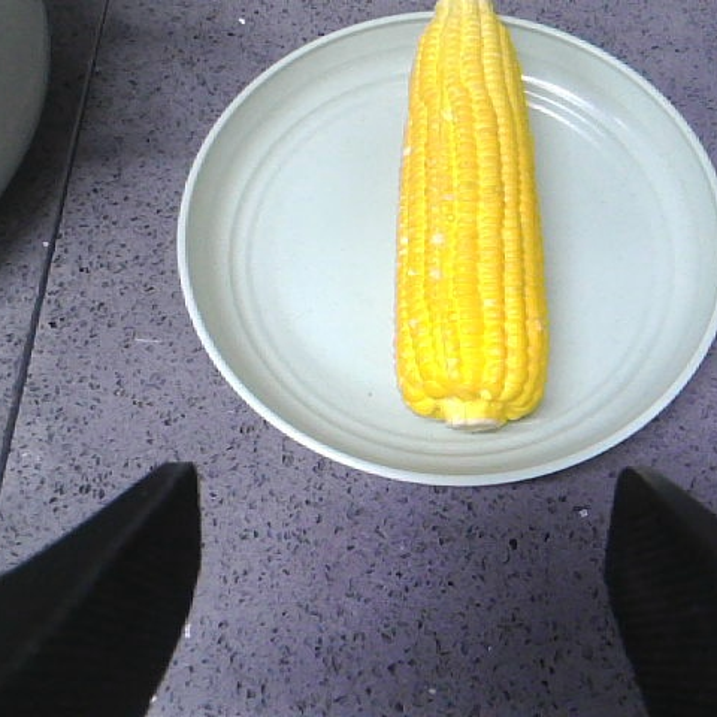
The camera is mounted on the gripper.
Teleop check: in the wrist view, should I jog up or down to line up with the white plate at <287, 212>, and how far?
Up 1.2 centimeters.
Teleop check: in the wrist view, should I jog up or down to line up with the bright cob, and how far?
Up 0.7 centimeters.
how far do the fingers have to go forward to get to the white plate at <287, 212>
18.4 centimeters.
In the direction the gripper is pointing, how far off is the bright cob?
12.1 centimeters.
